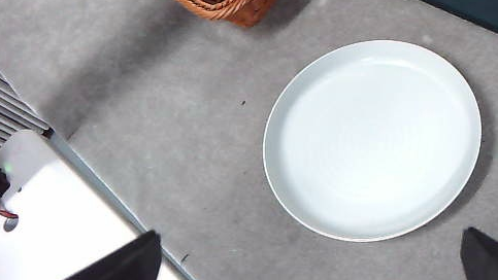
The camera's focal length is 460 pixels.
With the gripper as reference, the white round plate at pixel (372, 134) sits to the right.
In the pointing direction, the distance still to close between the jaws and the white round plate is 272 mm.
